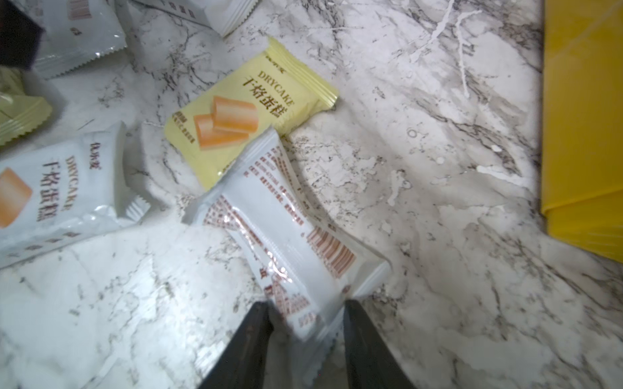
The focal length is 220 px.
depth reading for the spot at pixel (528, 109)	6 inches
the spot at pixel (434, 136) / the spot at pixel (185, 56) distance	7 inches
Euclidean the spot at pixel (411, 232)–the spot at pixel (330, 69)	4 inches
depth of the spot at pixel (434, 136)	5 inches
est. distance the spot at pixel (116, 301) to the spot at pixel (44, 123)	4 inches
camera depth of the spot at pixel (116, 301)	4 inches
